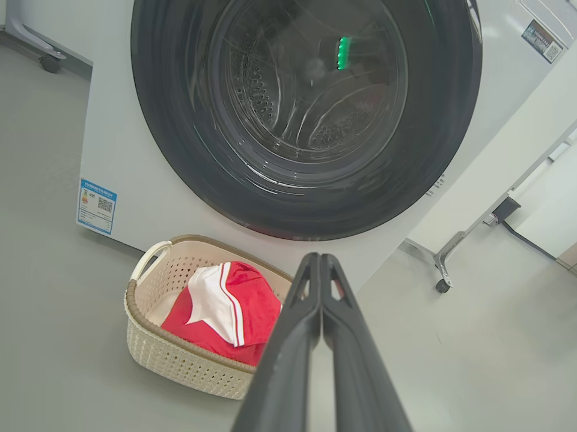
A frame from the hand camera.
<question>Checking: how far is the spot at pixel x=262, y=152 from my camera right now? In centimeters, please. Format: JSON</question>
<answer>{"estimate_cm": 51.1}</answer>
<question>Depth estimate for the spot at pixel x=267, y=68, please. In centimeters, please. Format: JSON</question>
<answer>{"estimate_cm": 46.9}</answer>
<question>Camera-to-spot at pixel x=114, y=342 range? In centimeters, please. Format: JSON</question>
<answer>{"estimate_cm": 46.1}</answer>
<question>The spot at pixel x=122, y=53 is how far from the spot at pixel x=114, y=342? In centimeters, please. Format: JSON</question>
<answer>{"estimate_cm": 43.4}</answer>
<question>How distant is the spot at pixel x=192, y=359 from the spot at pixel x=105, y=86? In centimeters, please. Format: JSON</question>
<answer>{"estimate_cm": 42.5}</answer>
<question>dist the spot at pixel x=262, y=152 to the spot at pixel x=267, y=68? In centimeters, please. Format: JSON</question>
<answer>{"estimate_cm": 12.9}</answer>
